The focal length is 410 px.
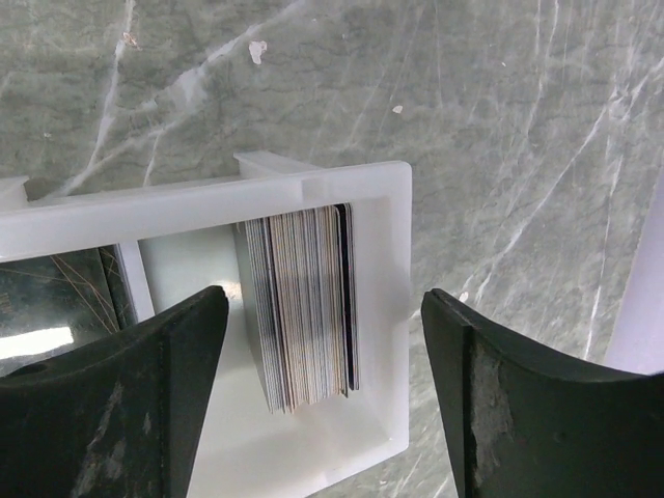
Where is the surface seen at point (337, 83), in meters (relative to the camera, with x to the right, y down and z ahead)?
(-0.001, -0.077, 0.194)

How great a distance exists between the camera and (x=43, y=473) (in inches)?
2.40

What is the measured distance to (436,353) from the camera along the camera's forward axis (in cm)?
13.2

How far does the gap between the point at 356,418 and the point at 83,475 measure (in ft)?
0.40

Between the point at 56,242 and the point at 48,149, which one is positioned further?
the point at 48,149

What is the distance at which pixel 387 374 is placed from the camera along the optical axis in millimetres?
160

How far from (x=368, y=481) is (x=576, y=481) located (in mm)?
261

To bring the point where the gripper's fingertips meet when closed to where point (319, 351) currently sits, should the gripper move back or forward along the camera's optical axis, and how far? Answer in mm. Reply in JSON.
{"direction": "forward", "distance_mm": 21}

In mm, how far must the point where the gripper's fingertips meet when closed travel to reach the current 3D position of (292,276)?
17

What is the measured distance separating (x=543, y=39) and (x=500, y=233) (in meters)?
0.12

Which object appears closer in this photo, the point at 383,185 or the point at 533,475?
the point at 533,475

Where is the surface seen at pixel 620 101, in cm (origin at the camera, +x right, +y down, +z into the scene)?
(20.1, -10.4, 28.8)

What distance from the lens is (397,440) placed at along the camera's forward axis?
0.17 metres

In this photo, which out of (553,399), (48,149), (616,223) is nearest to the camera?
(553,399)

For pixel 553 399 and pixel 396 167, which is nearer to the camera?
pixel 553 399

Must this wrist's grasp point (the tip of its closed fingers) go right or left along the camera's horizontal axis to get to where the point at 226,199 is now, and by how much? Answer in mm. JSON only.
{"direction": "left", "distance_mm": 27}

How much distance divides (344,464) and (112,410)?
0.365 feet

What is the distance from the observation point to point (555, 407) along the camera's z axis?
60mm

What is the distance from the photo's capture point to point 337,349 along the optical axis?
174 mm

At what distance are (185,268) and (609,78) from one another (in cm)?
29.8

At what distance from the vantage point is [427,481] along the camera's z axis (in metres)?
0.32

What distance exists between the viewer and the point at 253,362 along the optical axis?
0.22 meters

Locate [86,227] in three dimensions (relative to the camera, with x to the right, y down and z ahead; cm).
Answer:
(-6.1, -0.4, 9.8)

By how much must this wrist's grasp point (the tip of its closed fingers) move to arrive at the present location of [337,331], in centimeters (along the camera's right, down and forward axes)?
(0.2, 1.9, 2.2)

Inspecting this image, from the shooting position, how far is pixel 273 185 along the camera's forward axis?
0.370ft

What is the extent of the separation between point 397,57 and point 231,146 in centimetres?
9.5

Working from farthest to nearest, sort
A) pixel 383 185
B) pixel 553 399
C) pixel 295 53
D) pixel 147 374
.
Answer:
pixel 295 53 > pixel 383 185 > pixel 147 374 > pixel 553 399
